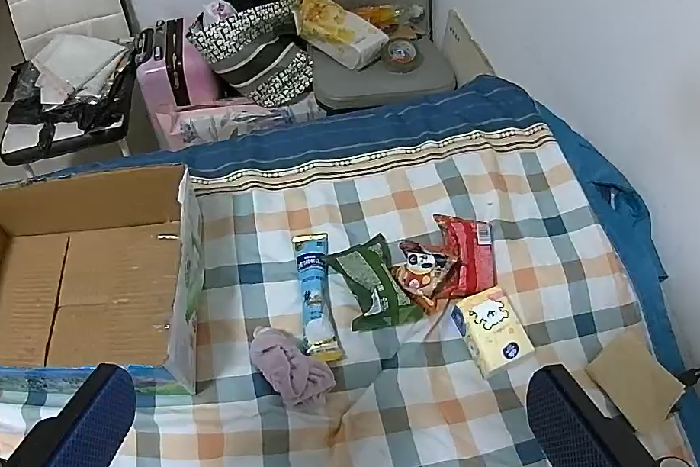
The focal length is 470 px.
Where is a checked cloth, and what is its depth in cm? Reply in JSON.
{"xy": [335, 463], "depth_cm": 45.6}
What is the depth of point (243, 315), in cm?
54.8
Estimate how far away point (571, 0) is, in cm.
69.5
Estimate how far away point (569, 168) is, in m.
0.633
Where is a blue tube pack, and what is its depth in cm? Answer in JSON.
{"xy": [316, 299], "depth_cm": 54.3}
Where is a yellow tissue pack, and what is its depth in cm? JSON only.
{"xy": [493, 331], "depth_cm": 50.9}
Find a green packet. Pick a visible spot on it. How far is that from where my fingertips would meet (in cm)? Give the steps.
Where the fingertips would meet: pixel (334, 362), depth: about 12.9 cm
Green packet: pixel (373, 284), depth: about 52.1 cm
Ahead = object depth - fingertip depth = 52.1 - 12.9 = 39.2 cm
Right of the fingertips: about 4.7 cm
Down from the fingertips: about 2.1 cm
Distance = sqrt(ahead^2 + right^2 + down^2) = sqrt(39.2^2 + 4.7^2 + 2.1^2) = 39.5 cm
